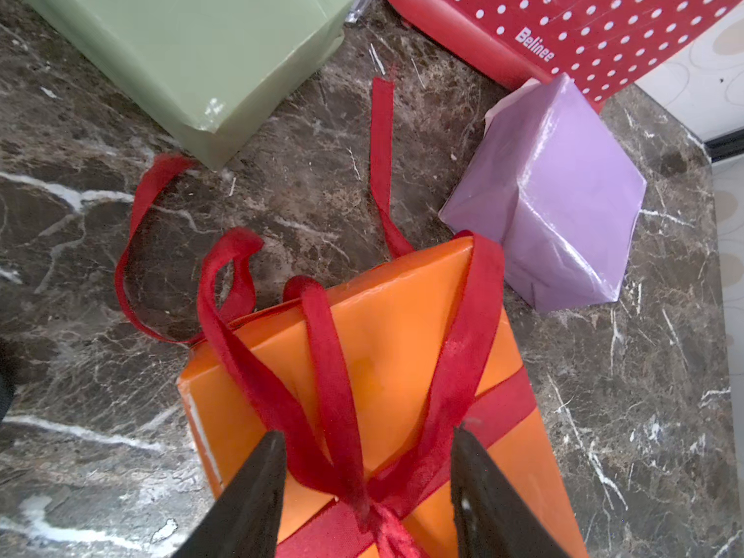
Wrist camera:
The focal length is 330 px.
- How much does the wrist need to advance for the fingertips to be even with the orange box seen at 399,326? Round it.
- 4 centimeters.
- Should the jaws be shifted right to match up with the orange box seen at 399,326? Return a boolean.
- True
